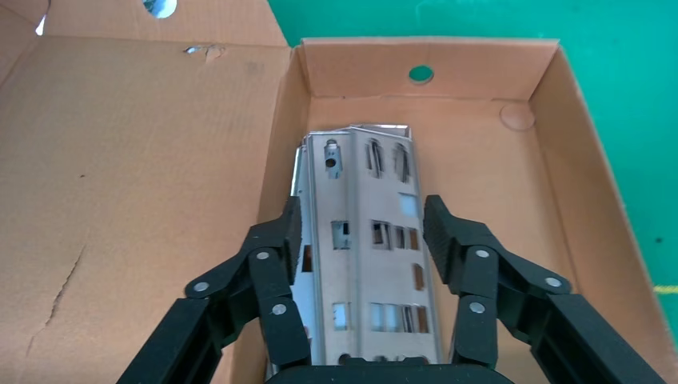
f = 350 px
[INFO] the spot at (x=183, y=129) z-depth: 8.1 inches
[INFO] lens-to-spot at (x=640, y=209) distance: 8.7 inches
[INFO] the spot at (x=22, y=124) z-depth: 8.3 inches
